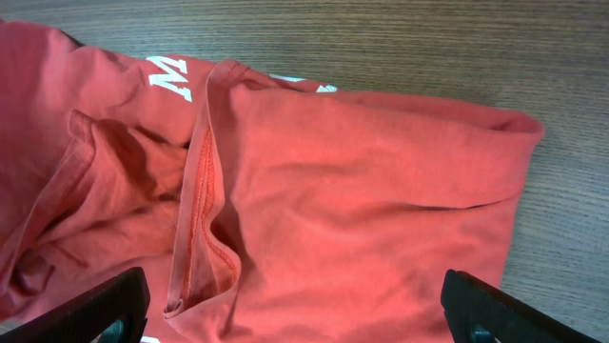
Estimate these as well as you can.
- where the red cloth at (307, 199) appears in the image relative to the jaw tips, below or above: above
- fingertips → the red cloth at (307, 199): 4 in
